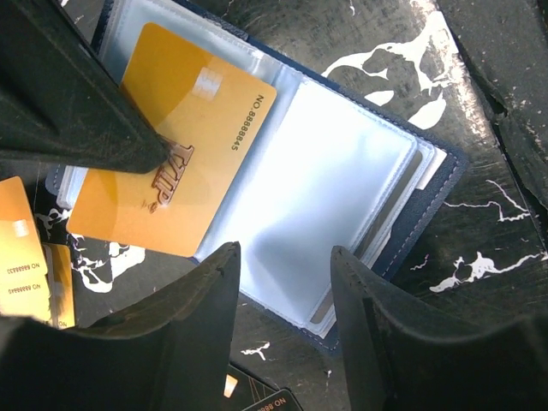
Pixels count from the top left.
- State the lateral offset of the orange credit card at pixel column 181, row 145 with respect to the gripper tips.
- left: 3.9 centimeters
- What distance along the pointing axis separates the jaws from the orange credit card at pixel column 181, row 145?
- 2.7 centimeters
